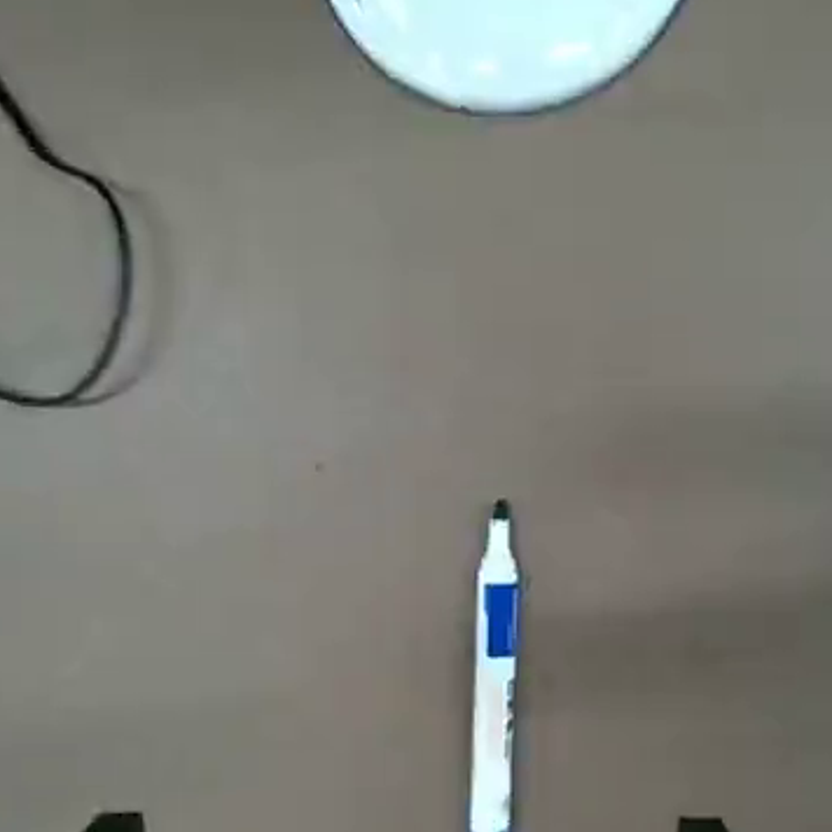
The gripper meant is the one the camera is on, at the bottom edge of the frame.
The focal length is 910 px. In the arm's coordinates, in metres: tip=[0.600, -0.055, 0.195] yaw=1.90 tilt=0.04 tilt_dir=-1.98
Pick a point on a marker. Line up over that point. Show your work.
Marker: pixel (498, 587)
Where the gripper would land: (466, 617)
Offset right in the image ≈ 0.013 m
Offset up in the image ≈ 0.013 m
Image right, in the arm's axes = (cos(yaw), sin(yaw)) = (cos(1.90), sin(1.90)) = (-0.323, 0.946)
Image up, in the arm's axes = (-sin(yaw), cos(yaw)) = (-0.946, -0.323)
Move = offset right · image right + offset up · image up = 0.013 · (-0.323, 0.946) + 0.013 · (-0.946, -0.323) = (-0.016, 0.008) m
Target = tip + move = (0.600, -0.055) + (-0.016, 0.008) = (0.584, -0.047) m
Distance to move = √((-0.016)² + 0.008²) = 0.018 m
Already lined up (within 0.02 m)? 0.018 < 0.02, so yes
